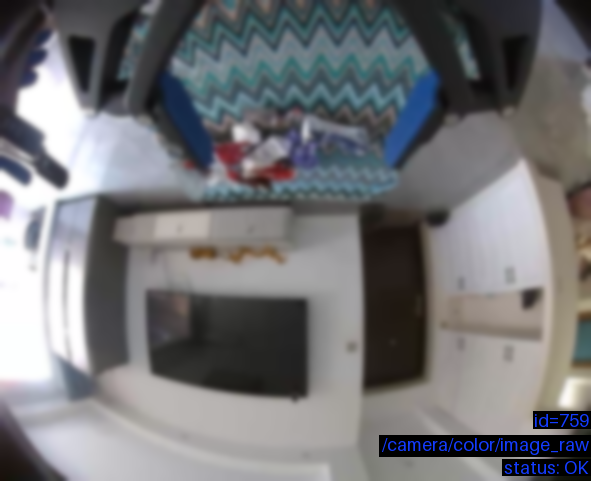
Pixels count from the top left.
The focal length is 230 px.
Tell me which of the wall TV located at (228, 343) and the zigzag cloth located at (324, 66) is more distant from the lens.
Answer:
the wall TV
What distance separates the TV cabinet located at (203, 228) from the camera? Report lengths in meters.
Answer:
approximately 1.72 metres
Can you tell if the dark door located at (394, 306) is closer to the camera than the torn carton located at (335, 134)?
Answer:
nope
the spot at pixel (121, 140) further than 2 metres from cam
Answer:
nope
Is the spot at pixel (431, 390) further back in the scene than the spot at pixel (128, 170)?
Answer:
yep
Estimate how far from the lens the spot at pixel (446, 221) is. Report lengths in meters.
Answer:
approximately 2.22 metres
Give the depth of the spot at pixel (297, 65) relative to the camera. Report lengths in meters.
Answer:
approximately 0.27 metres
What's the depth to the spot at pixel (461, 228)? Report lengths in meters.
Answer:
approximately 1.94 metres
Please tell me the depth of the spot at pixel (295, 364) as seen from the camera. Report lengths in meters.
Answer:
approximately 1.64 metres
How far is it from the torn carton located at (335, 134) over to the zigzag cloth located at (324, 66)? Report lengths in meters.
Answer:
approximately 0.13 metres
